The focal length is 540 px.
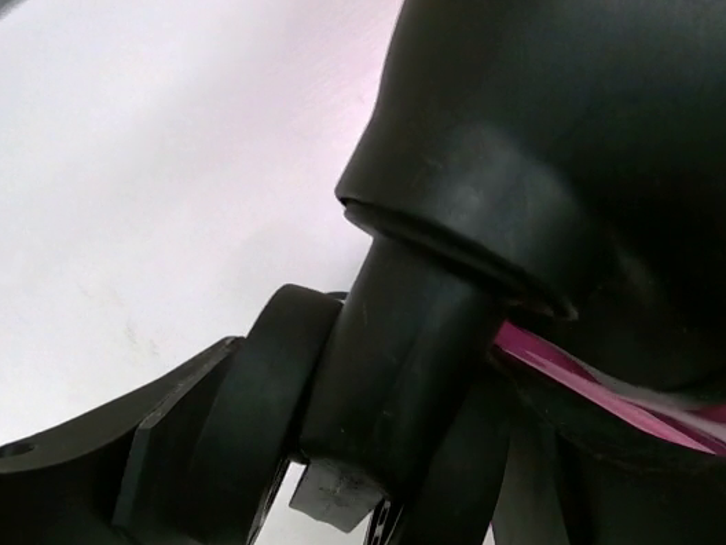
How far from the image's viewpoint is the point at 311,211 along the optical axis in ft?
0.982

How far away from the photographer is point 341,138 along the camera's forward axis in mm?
303

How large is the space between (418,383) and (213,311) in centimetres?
23.1

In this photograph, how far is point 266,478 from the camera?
0.091 metres

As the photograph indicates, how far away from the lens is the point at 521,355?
0.121 m

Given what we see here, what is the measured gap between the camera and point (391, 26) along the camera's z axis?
1.014 feet

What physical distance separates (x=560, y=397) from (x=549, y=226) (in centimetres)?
3.7

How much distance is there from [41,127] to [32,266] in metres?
0.085

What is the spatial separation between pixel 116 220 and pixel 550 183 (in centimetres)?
29.4

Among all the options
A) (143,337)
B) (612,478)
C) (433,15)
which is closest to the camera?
(612,478)

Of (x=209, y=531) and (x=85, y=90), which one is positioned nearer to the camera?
(x=209, y=531)

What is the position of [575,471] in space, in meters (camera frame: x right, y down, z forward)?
(0.028, 0.027, 0.070)

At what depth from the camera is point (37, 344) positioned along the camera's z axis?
31.0cm

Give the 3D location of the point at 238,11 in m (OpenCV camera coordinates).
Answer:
(-0.073, -0.154, 0.324)

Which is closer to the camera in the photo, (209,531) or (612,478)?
(612,478)

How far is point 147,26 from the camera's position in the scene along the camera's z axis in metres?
0.331

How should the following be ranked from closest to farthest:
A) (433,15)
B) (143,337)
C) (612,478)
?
1. (612,478)
2. (433,15)
3. (143,337)

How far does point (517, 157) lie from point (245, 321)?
0.788 feet

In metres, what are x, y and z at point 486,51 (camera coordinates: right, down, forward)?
(0.017, -0.031, 0.076)

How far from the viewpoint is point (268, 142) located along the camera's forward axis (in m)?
0.309

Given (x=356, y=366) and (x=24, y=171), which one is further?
(x=24, y=171)

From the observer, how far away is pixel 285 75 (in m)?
0.313
